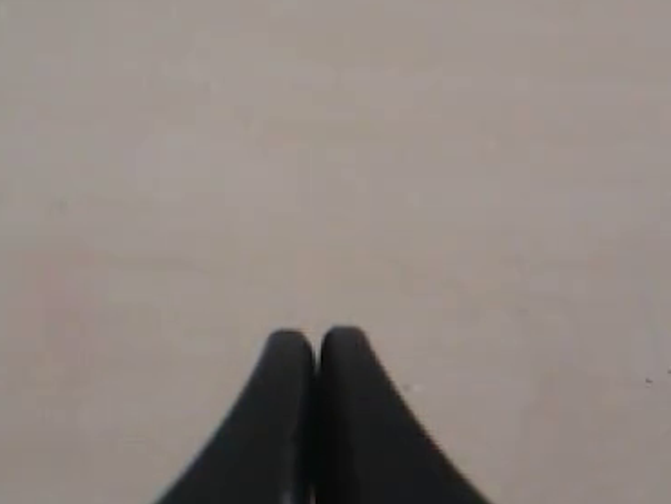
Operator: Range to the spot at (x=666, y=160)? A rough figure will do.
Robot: Around 0.46m.
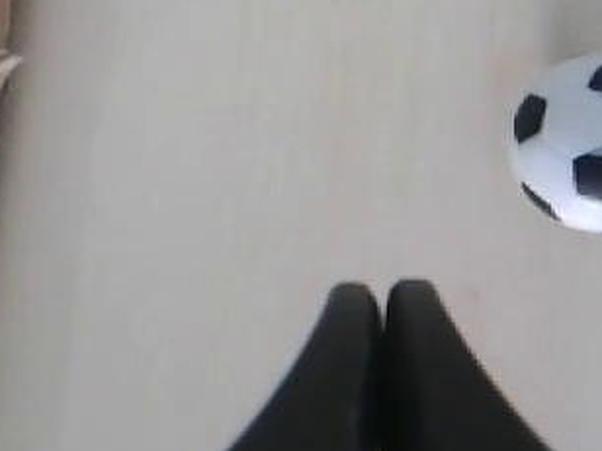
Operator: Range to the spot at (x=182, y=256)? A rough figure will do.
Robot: Around 0.23m.
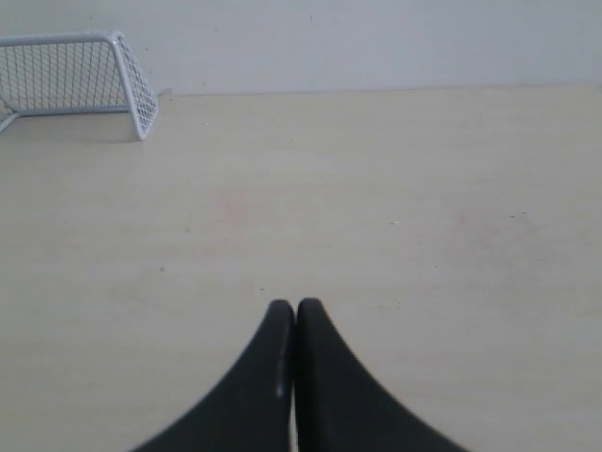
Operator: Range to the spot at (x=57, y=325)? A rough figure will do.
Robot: Around 0.35m.
